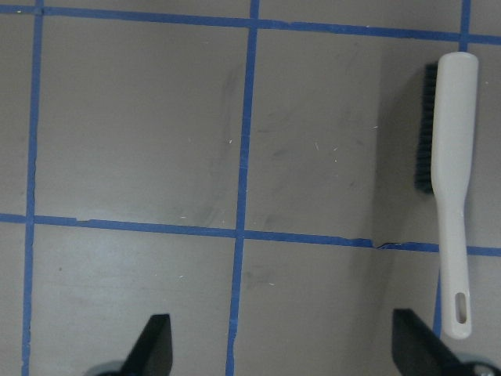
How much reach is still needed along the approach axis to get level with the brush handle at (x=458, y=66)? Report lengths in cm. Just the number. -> 21.4
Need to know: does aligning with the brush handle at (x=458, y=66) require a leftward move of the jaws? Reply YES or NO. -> NO
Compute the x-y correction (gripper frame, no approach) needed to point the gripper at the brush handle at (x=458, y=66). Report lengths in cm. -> right: 18.8 / up: 15.7
